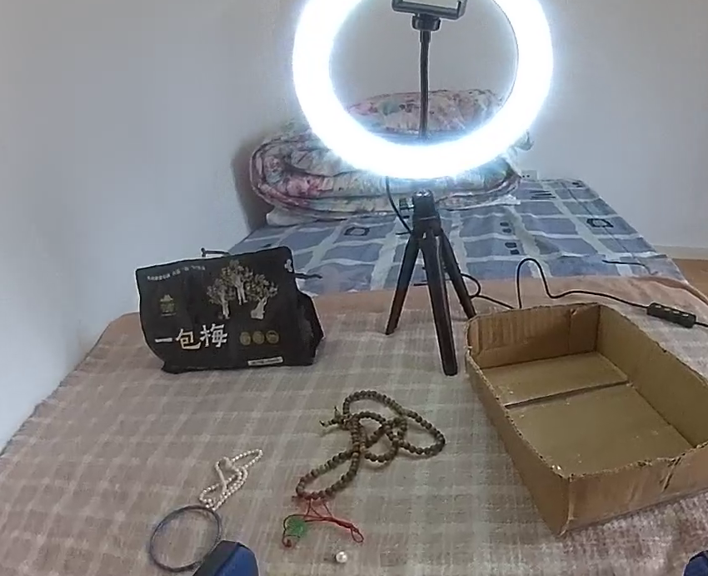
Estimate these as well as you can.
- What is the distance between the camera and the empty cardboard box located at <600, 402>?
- approximately 443 mm
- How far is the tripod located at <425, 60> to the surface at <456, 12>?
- approximately 62 mm
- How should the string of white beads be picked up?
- Grip it gently and lift it slowly so the strand doesn't snap or snag on the ring beside it.
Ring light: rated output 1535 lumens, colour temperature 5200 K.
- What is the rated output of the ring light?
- The ring light's rated output is 1535 lumens.
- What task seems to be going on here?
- Small pieces of jewellery seem to be getting picked up or sorted, perhaps into the open container.
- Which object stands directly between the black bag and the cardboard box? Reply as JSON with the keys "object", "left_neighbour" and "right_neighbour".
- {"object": "ring light stand", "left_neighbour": "black bag", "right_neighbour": "cardboard box"}
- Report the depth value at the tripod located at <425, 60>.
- approximately 491 mm
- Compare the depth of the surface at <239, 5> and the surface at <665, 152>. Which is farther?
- the surface at <665, 152>
